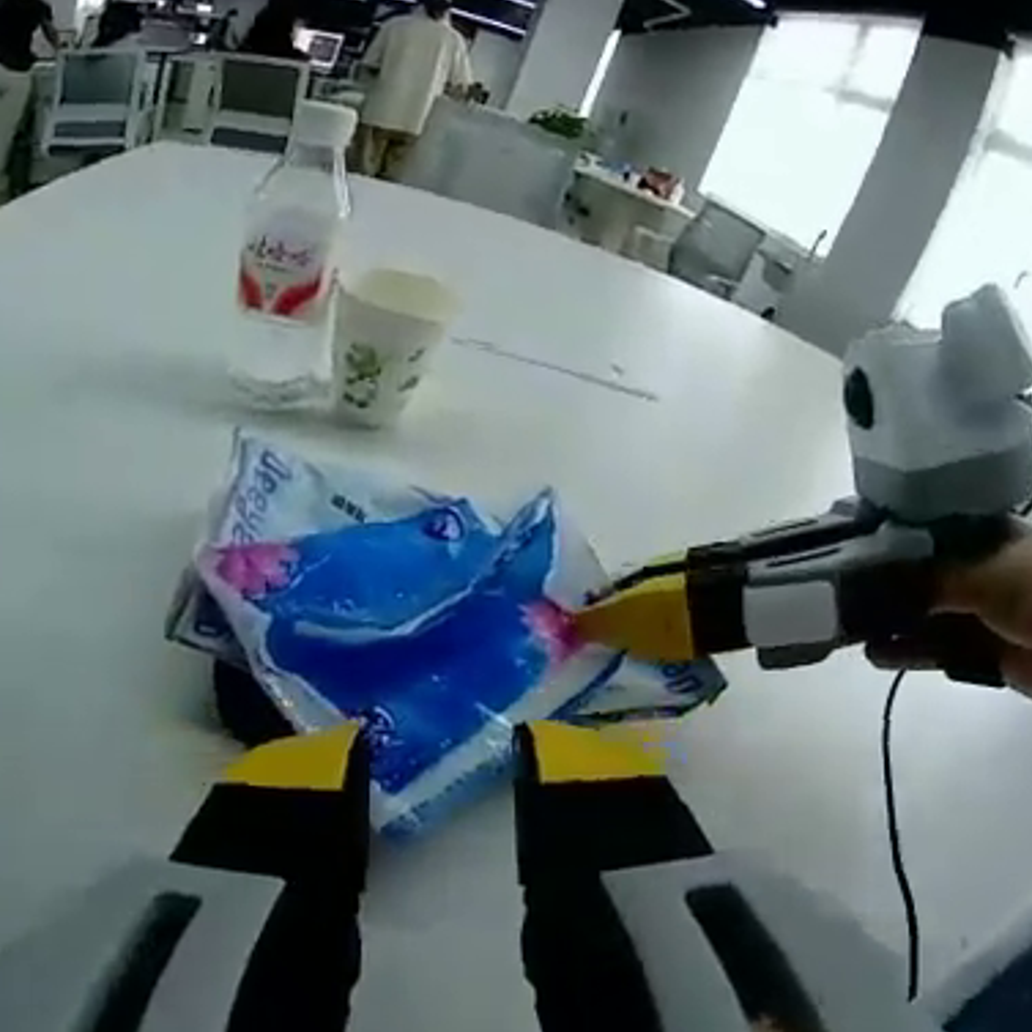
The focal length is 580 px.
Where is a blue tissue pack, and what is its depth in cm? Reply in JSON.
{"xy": [403, 609], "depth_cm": 17.2}
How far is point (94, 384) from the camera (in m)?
0.298
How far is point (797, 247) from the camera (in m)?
2.776
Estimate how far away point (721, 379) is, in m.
0.647
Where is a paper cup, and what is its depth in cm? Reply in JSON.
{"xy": [390, 313], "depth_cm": 29.3}
